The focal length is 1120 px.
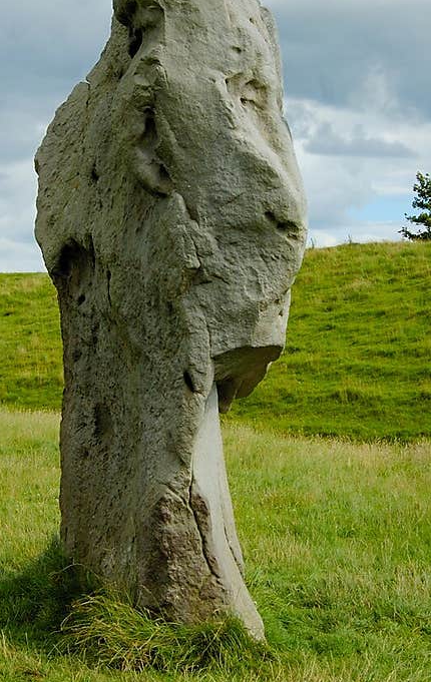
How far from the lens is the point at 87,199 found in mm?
9602

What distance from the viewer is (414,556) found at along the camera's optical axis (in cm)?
1155

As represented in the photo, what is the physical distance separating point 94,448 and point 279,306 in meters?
2.31

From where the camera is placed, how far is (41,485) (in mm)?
14963

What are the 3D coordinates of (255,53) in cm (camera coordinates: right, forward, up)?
(30, 838, 218)

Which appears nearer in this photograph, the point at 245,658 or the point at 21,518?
the point at 245,658

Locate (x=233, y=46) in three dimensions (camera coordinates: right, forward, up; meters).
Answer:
(0.13, 8.24, 2.20)

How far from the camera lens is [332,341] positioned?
3282cm

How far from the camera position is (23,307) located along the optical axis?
145 ft

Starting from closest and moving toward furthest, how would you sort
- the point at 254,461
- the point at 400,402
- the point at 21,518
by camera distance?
the point at 21,518 → the point at 254,461 → the point at 400,402

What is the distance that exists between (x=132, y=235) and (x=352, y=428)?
17.9 meters

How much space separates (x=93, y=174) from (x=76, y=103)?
3.92ft

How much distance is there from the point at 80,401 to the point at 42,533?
2668 millimetres

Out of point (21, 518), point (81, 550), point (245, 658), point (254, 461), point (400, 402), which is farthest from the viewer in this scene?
point (400, 402)

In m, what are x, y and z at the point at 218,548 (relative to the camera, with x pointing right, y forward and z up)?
(0.01, 8.24, -1.50)

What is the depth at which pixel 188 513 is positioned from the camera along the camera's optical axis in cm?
814

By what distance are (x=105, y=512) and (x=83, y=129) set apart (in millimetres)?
3439

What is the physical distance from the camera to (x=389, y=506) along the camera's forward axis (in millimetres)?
13693

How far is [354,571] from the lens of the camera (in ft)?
34.7

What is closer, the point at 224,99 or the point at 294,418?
the point at 224,99

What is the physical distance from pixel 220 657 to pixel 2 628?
189 cm

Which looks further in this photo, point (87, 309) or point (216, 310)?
point (87, 309)

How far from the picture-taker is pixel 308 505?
13713 mm
